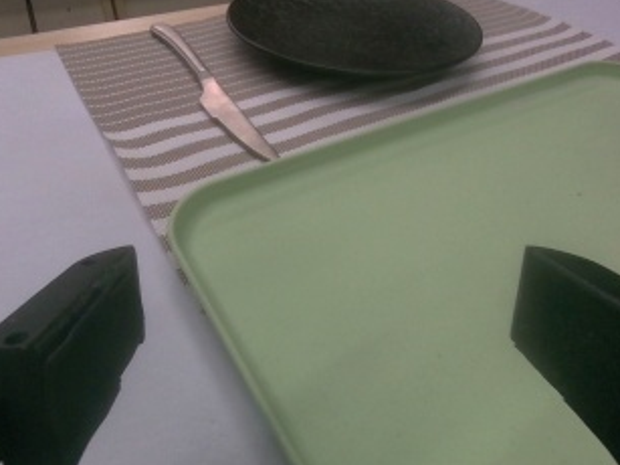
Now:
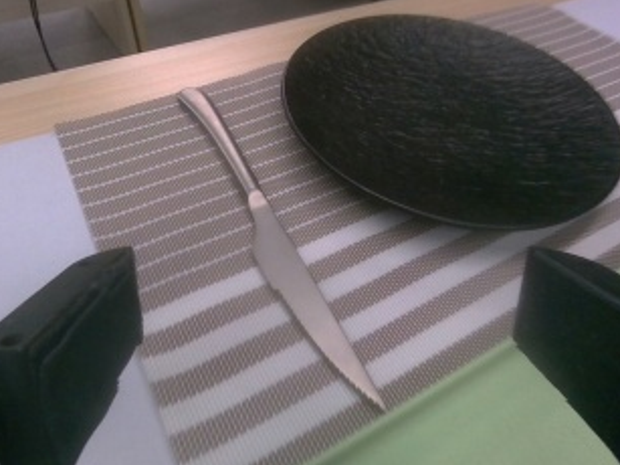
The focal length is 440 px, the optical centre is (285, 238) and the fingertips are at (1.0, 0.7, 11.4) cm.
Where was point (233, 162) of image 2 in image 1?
[190, 61]
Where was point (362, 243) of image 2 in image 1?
[283, 99]
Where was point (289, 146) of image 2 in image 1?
[234, 54]
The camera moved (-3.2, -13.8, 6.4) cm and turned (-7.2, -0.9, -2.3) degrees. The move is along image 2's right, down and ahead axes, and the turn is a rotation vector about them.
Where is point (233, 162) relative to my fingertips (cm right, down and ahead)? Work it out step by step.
In image 1: (190, 61)
Lens distortion: small
Corrected for the turn = (190, 61) rotated by (7.2, 0.9, 2.3) degrees = (200, -10)
Shift in y = -10 - 162 = -172 px
Pixels from centre = -10 - 238 = -248 px
Depth = (focal length * move down - pixels from centre * move ahead) / shift = (440 * (-13.8) - (-248) * 6.4) / (-172) = (-6072 - (-1587.2)) / (-172) = -4484.8 / (-172) = 26.1 cm
Right of the camera = (x - centre x) * depth / focal length = (233 - 285) * 26.1 / 440 = -3.1 cm
Down from the camera = (y - centre y) * depth / focal length = (162 - 238) * 26.1 / 440 = -4.5 cm
From the fingertips = (right, down, depth) - fingertips = (-3.1, -4.5, 26.1) - (1.0, 0.7, 11.4) = (-4.1, -5.2, 14.7) cm
Would the fingertips close on that exact spot? no
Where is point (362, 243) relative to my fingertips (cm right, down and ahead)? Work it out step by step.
In image 1: (283, 99)
Lens distortion: small
Corrected for the turn = (283, 99) rotated by (7.2, 0.9, 2.3) degrees = (297, 35)
Shift in y = 35 - 243 = -208 px
Pixels from centre = 35 - 238 = -203 px
Depth = (focal length * move down - pixels from centre * move ahead) / shift = (440 * (-13.8) - (-203) * 6.4) / (-208) = (-6072 - (-1299.2)) / (-208) = -4772.8 / (-208) = 22.9 cm
Right of the camera = (x - centre x) * depth / focal length = (362 - 285) * 22.9 / 440 = 4.0 cm
Down from the camera = (y - centre y) * depth / focal length = (243 - 238) * 22.9 / 440 = 0.3 cm
From the fingertips = (right, down, depth) - fingertips = (4.0, 0.3, 22.9) - (1.0, 0.7, 11.4) = (3.0, -0.4, 11.5) cm
Would the fingertips close on that exact spot? no
